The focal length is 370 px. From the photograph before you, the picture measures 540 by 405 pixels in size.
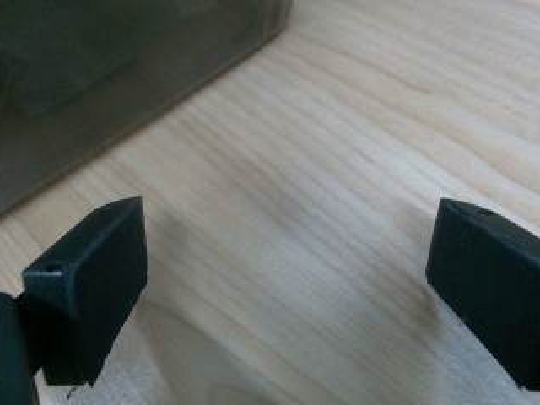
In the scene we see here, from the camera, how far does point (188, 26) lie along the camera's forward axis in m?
0.12

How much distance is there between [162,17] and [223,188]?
58 mm

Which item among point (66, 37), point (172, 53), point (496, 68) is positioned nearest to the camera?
point (66, 37)

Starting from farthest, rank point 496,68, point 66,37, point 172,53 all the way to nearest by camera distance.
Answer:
point 496,68, point 172,53, point 66,37

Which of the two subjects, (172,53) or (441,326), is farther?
(172,53)

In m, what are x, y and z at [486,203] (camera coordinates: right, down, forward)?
(0.069, 0.000, 0.121)

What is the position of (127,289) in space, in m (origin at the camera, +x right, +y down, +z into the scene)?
(-0.031, 0.019, 0.079)

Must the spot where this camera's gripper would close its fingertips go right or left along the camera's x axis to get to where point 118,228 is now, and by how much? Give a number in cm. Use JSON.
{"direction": "left", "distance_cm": 3.5}

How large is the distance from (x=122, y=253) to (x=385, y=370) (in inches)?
2.79

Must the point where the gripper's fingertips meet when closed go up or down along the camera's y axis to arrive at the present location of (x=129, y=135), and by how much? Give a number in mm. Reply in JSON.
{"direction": "up", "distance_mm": 31}

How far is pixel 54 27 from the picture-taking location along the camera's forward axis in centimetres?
9.2

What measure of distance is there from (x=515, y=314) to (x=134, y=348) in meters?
0.09

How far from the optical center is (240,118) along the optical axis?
0.14m

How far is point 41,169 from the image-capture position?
11.6 centimetres

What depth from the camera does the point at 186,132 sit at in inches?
5.30

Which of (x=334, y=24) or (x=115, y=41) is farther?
(x=334, y=24)

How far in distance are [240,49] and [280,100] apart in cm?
3.0

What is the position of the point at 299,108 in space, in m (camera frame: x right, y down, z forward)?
(0.011, -0.036, 0.141)

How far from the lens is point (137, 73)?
0.12m

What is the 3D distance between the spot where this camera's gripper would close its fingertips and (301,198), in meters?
0.01

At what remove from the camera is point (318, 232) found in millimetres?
114

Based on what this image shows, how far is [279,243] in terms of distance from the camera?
0.11m

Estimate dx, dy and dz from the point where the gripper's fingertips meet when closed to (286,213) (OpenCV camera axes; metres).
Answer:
(0.002, -0.003, 0.005)

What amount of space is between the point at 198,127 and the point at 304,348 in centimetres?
8.5

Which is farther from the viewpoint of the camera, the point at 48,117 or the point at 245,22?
the point at 245,22

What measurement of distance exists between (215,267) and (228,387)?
32 millimetres

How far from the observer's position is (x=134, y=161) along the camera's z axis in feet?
0.42
